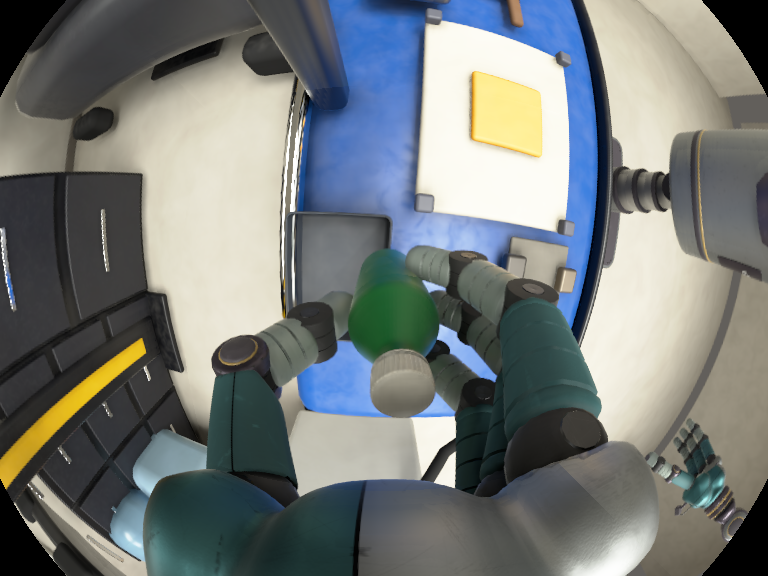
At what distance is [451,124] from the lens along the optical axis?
0.992 feet

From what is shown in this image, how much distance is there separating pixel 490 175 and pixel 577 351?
1.064 feet

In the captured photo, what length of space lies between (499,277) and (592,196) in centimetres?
45.2

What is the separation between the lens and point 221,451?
6.8 cm

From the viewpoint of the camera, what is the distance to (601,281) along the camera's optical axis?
119.9cm

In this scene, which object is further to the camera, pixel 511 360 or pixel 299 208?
pixel 299 208

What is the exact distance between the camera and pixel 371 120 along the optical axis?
0.33m

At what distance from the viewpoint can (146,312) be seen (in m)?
1.10

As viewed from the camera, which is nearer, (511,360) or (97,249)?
(511,360)

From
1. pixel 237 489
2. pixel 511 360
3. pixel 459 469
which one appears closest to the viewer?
pixel 237 489

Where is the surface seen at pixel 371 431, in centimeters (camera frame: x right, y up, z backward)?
(-5.7, -65.6, -105.7)

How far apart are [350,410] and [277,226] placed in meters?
0.90

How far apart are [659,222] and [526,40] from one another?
6.417 feet

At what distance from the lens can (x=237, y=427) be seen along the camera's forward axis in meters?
0.08

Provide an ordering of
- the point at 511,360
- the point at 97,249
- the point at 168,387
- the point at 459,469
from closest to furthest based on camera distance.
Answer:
the point at 511,360 < the point at 459,469 < the point at 97,249 < the point at 168,387

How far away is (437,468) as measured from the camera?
75.3 centimetres

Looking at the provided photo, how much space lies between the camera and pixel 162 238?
106.3cm

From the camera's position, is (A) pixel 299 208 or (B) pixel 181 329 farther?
(B) pixel 181 329

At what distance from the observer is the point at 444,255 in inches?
6.45

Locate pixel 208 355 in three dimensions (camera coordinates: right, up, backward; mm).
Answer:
(-1058, -407, -1273)

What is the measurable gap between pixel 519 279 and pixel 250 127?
4.291 ft

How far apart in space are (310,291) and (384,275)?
26.4cm

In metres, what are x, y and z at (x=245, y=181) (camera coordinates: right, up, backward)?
(-0.644, 0.496, -1.013)
